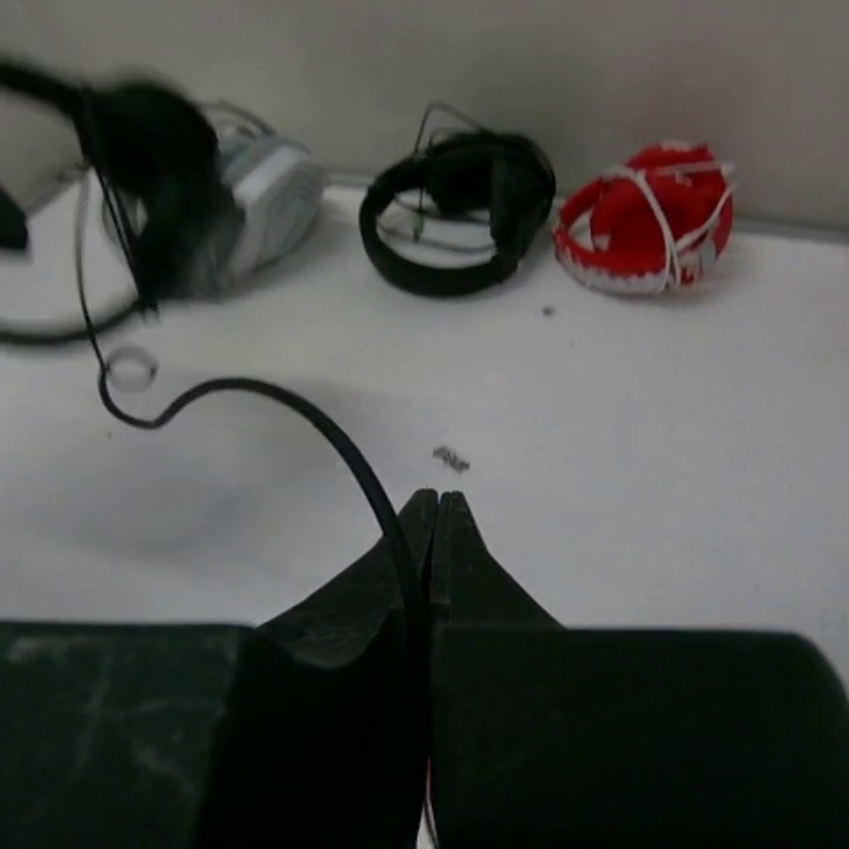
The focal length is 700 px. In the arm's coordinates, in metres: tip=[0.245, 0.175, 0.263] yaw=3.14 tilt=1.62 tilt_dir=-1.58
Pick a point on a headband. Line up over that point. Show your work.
Headband: pixel (655, 213)
Going straight down, the gripper lands at: (511, 813)
Offset right in the picture ≈ 0.131 m
Offset up in the picture ≈ 0.391 m
Picture right, in the arm's axes = (cos(yaw), sin(yaw)) = (cos(3.14), sin(3.14)) = (-1.000, 0.002)
Picture up, in the arm's axes = (-sin(yaw), cos(yaw)) = (-0.002, -1.000)
Move = offset right × picture right + offset up × picture up = 0.131 × (-1.000, 0.002) + 0.391 × (-0.002, -1.000) = (-0.132, -0.391) m
Target = tip + move = (0.245, 0.175) + (-0.132, -0.391) = (0.113, -0.216) m
Distance to move = √((-0.132)² + (-0.391)²) = 0.413 m
Lined up to begin with (within 0.02 m)? 0.413 ≥ 0.02, so no
